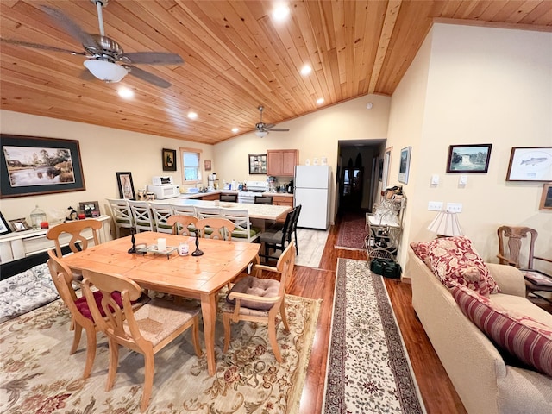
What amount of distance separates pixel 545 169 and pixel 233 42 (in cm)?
360

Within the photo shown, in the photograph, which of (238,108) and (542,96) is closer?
(542,96)

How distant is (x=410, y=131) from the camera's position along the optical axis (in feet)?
10.2

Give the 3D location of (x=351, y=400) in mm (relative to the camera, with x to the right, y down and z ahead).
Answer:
(507, 1302, 1500)

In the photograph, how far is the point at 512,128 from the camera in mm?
2428

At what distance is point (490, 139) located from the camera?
2.48m

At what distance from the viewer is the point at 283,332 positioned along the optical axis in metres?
2.09

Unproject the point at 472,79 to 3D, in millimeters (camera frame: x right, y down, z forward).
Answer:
(2135, -1384, 2428)

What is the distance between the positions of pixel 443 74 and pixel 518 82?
2.41 feet

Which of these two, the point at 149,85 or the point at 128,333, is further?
the point at 149,85

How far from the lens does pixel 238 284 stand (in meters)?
2.02

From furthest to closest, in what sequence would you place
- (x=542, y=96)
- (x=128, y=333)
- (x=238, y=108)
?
(x=238, y=108) > (x=542, y=96) > (x=128, y=333)

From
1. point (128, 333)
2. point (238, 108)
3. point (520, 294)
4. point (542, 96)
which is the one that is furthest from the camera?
point (238, 108)

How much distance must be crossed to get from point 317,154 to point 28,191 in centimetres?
536

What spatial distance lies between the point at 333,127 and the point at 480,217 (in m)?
3.69

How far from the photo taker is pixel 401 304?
100 inches

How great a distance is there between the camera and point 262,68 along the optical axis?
2896 millimetres

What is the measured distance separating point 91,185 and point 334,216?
17.6 ft

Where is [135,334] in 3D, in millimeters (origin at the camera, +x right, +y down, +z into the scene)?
(-834, 757, 1327)

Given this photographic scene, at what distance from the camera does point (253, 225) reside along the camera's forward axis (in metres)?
3.73

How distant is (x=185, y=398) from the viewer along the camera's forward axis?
1510 mm

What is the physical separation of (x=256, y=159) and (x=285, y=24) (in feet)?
14.6

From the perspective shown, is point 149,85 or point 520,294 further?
point 149,85
